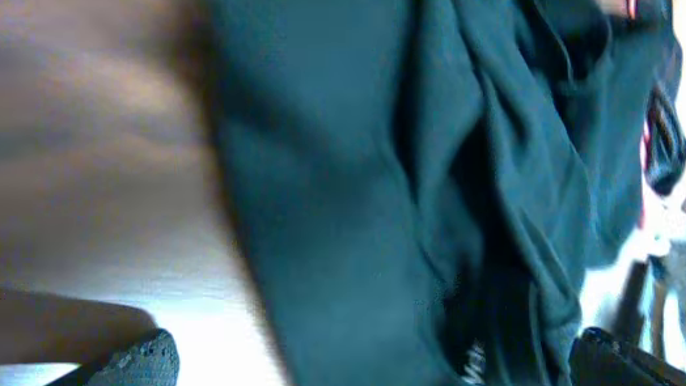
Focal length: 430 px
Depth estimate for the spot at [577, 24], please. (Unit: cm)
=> 20.9 cm
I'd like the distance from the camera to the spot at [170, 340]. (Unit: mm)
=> 97 mm
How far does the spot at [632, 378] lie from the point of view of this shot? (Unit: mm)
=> 70 mm
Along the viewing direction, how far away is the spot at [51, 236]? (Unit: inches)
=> 3.3 in
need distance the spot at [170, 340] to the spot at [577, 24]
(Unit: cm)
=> 22.8 cm
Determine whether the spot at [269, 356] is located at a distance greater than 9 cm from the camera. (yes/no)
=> yes
